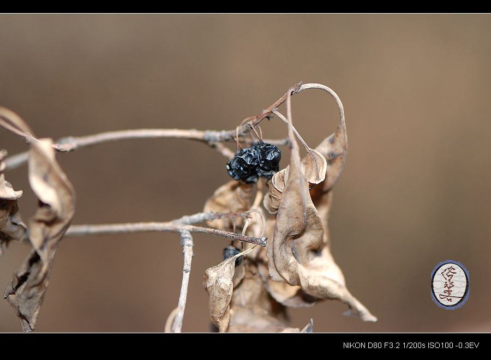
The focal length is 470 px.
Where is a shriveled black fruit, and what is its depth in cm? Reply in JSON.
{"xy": [255, 163], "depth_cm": 10.3}
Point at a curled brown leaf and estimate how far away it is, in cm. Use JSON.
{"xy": [305, 245], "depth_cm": 10.4}
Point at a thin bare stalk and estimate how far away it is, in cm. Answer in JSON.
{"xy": [132, 135], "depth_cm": 12.9}
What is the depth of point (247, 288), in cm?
11.4
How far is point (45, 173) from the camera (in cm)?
7.8
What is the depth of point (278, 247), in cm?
9.4
